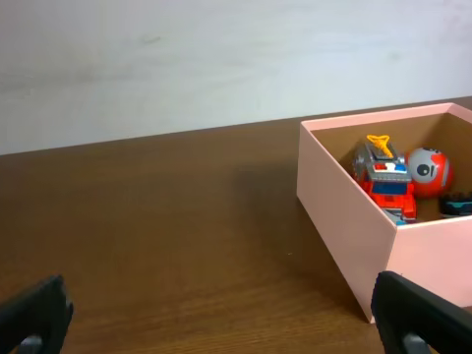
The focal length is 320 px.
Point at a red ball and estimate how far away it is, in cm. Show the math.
Location: (430, 167)
Edges: (425, 147), (436, 195)
Size in pixels = sqrt((436 - 425)**2 + (195 - 147)**2) = 49 px
Real size ~ 5.7 cm
Distance = focal length * real size / size in pixels = 320 * 5.7 / 49 = 37.2 cm
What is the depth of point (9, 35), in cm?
50.5
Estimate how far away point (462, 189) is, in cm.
37.4
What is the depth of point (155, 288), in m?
0.309
